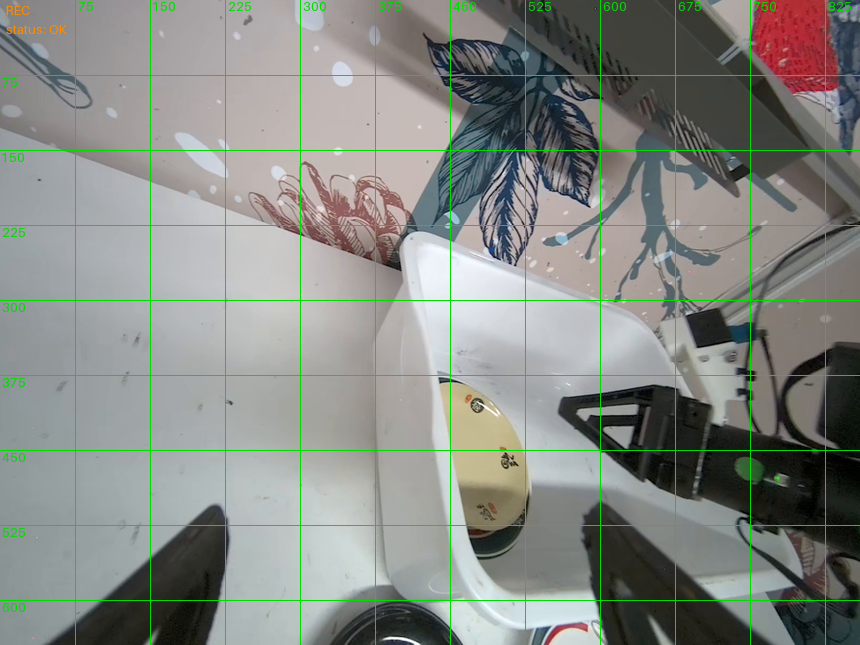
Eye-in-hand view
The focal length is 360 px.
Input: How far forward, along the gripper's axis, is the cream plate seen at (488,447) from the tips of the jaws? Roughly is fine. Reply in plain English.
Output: About 0.26 meters, forward only.
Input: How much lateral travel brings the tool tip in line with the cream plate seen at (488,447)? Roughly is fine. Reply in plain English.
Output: 0.10 meters right to line up with the cream plate seen at (488,447).
